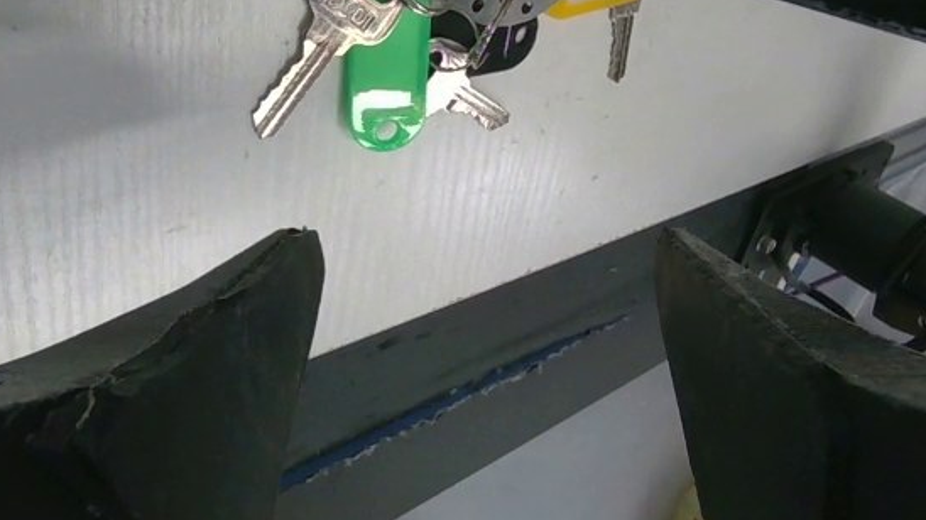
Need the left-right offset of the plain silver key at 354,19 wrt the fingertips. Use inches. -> Left: 1.3 inches
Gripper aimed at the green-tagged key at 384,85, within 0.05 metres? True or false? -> True
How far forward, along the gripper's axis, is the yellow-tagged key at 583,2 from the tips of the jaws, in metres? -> 0.109 metres
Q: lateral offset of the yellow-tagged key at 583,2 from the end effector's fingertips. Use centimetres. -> Right: 3.1 centimetres
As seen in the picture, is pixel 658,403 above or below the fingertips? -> Below
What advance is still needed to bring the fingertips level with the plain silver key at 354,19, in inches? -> 2.3 inches
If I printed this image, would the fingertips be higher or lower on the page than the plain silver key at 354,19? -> Lower
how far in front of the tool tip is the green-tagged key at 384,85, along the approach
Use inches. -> 2.2 inches
